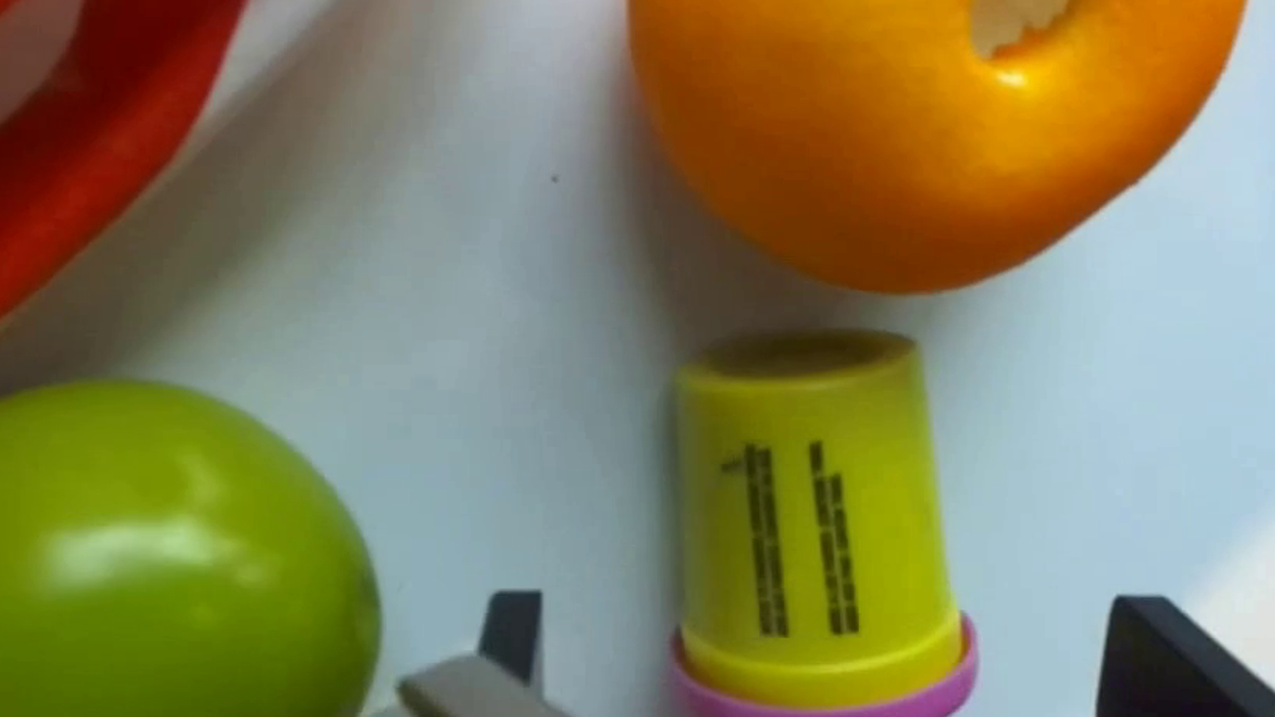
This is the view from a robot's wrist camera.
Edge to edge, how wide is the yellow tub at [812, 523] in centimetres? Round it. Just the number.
4

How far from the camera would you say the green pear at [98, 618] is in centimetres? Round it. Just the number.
13

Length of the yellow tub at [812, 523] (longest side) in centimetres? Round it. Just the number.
6

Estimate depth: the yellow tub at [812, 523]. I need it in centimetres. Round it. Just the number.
17

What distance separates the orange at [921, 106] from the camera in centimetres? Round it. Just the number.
12

